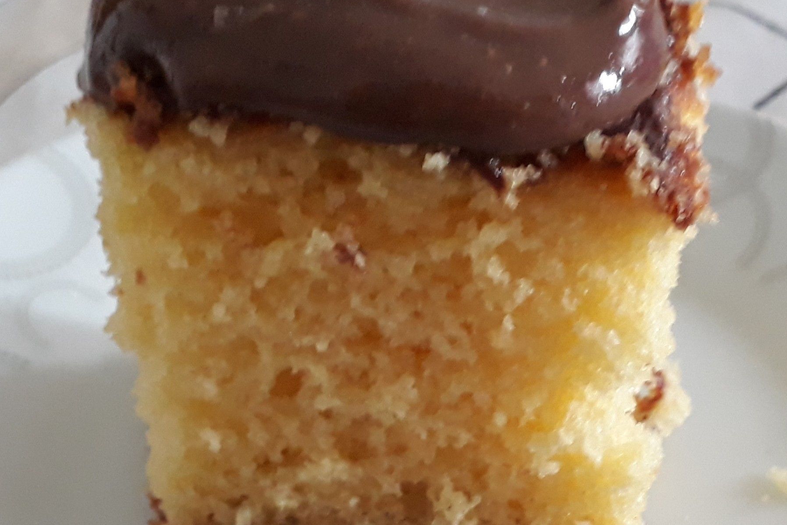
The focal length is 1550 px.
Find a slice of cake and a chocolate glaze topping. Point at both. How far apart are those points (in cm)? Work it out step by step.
Slice of cake: pixel (397, 234), depth ~ 15.9 cm
Chocolate glaze topping: pixel (383, 25), depth ~ 14.8 cm
Difference across the image ~ 1.9 cm
Depth difference = 15.9 - 14.8 = 1.1 cm
Total distance = sqrt(difference across the image**2 + depth difference**2) = sqrt(1.9**2 + 1.1**2) = 2.2 cm
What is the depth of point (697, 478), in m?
0.189
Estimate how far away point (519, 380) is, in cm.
16.8
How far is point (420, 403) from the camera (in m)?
0.171
